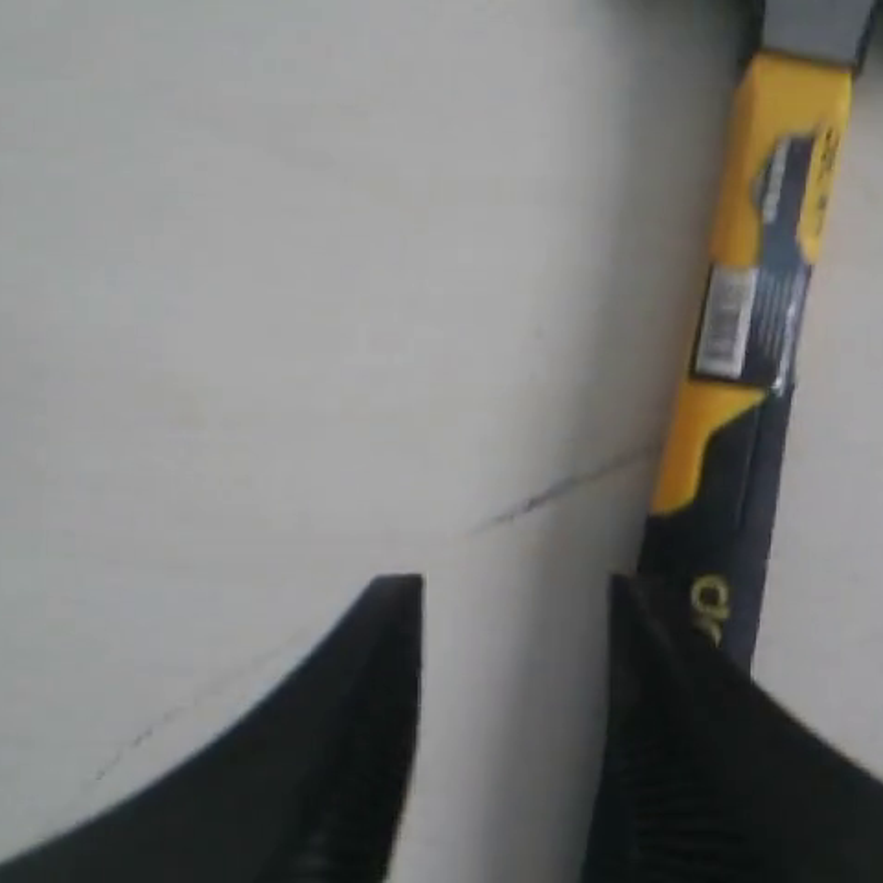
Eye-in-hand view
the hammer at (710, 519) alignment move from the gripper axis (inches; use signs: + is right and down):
1.6, 0.8
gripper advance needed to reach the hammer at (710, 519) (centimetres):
7.3
